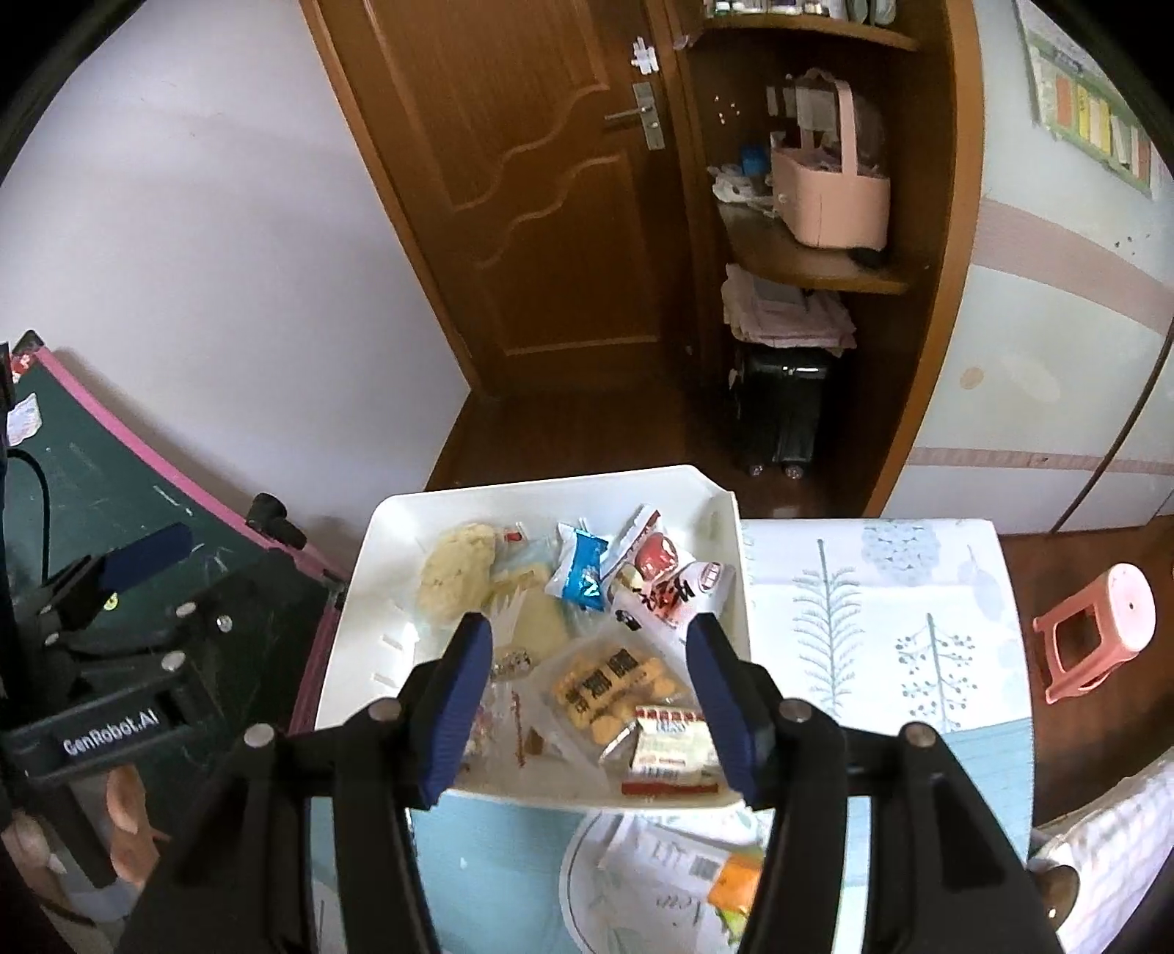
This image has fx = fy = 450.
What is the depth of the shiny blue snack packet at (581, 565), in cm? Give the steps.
True span ≈ 6.2 cm
Edge pixels: (574, 603), (588, 532)
Span in the image = sqrt((588 - 574)^2 + (603 - 532)^2) = 72 px
Distance from the camera = focal length * true span / span in the image = 450 * 6.2 / 72 = 38.8 cm
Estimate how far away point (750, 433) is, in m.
1.10
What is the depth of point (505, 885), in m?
0.25
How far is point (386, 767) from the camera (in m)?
0.06
